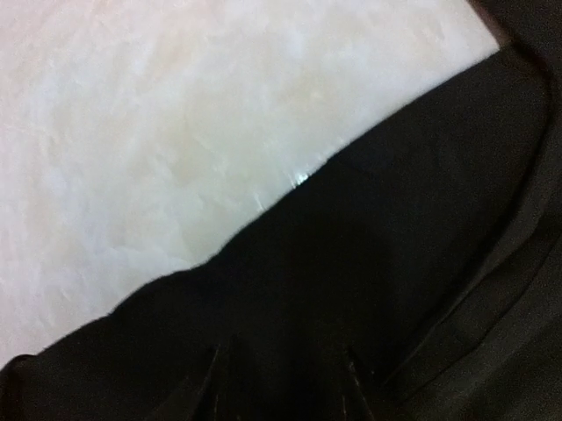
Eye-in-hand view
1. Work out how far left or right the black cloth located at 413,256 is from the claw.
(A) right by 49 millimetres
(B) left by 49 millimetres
(A) right by 49 millimetres
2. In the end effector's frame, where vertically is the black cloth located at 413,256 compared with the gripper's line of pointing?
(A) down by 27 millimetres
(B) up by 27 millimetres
(B) up by 27 millimetres
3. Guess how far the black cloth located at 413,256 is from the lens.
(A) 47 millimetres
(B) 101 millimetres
(B) 101 millimetres
